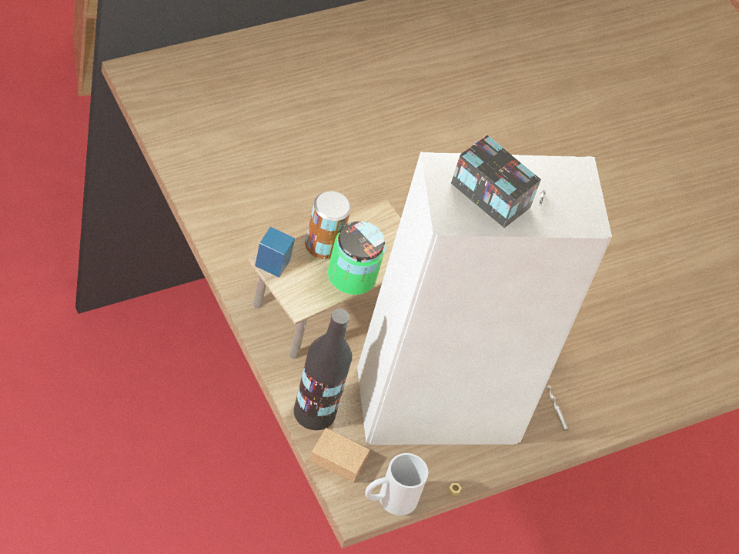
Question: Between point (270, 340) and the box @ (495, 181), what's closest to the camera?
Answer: box @ (495, 181)

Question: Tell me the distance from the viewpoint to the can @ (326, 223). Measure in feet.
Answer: 10.8

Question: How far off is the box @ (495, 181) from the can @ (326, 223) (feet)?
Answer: 1.7

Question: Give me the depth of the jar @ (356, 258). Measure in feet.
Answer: 10.7

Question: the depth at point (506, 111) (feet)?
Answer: 12.7

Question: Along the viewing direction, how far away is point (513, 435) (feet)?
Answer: 11.1

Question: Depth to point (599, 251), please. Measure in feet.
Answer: 9.6

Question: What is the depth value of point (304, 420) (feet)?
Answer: 10.9

